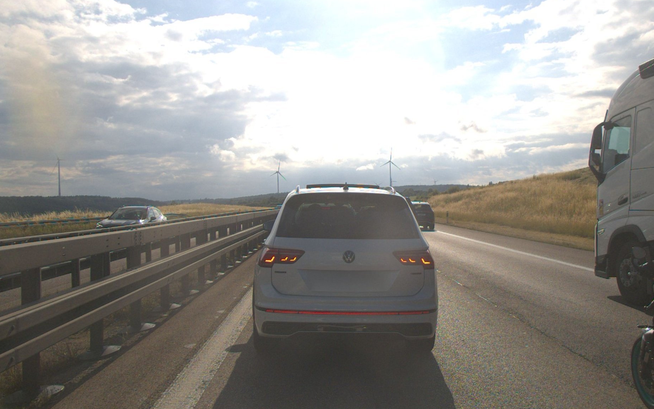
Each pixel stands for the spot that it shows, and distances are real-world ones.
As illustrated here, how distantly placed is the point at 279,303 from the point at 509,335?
3.01 m

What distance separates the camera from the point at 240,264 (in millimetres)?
14774

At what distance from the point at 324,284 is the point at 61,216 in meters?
35.0

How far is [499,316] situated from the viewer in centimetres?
768

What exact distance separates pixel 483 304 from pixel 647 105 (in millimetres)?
3853

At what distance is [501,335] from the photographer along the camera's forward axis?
6619mm

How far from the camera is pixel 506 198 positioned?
59.4 m

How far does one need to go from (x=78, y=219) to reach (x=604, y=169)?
115ft

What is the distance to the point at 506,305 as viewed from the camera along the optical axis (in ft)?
28.1

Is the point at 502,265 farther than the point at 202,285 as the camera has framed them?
Yes

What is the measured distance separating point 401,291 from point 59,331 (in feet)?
9.05

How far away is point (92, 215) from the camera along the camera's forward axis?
39946 mm

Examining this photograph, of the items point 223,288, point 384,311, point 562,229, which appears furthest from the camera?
point 562,229

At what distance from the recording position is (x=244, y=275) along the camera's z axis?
11798 millimetres

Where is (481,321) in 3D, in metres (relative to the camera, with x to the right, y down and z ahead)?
(1.99, 1.43, 7.35)

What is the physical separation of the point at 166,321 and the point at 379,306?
377 centimetres

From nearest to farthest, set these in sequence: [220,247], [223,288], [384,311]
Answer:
[384,311], [223,288], [220,247]

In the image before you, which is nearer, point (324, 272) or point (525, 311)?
point (324, 272)

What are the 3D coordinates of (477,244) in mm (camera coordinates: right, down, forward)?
(5761, 1452, 21907)

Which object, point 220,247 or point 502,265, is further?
point 502,265

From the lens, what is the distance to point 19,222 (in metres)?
32.1

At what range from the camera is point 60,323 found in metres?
4.43

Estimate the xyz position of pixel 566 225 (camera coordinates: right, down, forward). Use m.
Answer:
(12.78, 1.06, 30.39)
